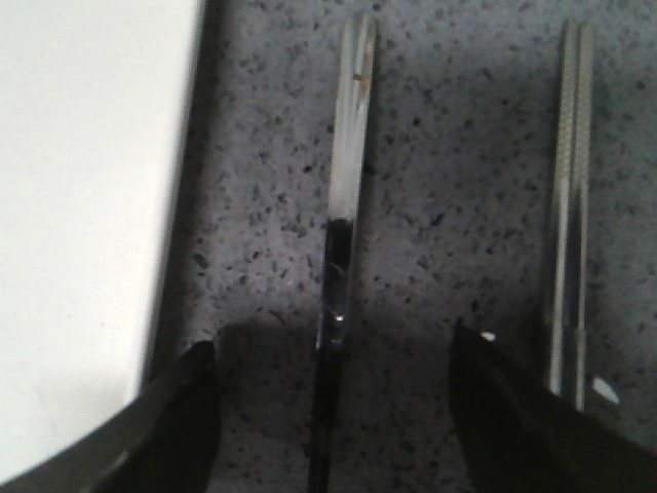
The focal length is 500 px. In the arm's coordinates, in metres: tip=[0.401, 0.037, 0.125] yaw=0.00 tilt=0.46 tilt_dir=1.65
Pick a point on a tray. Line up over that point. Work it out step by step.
Tray: pixel (83, 204)
Spot straight below the gripper: (339, 367)
Error right in the image ≈ -0.065 m
Error up in the image ≈ 0.042 m
Image right, in the arm's axes = (cos(yaw), sin(yaw)) = (cos(0.00), sin(0.00)) = (1.000, 0.000)
Image up, in the arm's axes = (-sin(yaw), cos(yaw)) = (0.000, 1.000)
Move = error right × image right + error up × image up = -0.065 × (1.000, 0.000) + 0.042 × (0.000, 1.000) = (-0.065, 0.042) m
Target = tip + move = (0.401, 0.037) + (-0.065, 0.042) = (0.336, 0.079) m
Length of the move = √((-0.065)² + 0.042²) = 0.077 m
Lined up before moving (within 0.02 m)? 0.077 ≥ 0.02, so no
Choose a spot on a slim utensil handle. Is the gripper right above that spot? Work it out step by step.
Slim utensil handle: pixel (345, 144)
Spot straight below the gripper: (339, 367)
Error right in the image ≈ 0.003 m
Error up in the image ≈ 0.056 m
Image right, in the arm's axes = (cos(yaw), sin(yaw)) = (cos(0.00), sin(0.00)) = (1.000, 0.000)
Image up, in the arm's axes = (-sin(yaw), cos(yaw)) = (0.000, 1.000)
Move = error right × image right + error up × image up = 0.003 × (1.000, 0.000) + 0.056 × (0.000, 1.000) = (0.003, 0.056) m
Target = tip + move = (0.401, 0.037) + (0.003, 0.056) = (0.404, 0.093) m
Length of the move = √(0.003² + 0.056²) = 0.056 m
Lined up (within 0.02 m)? 0.056 ≥ 0.02, so no
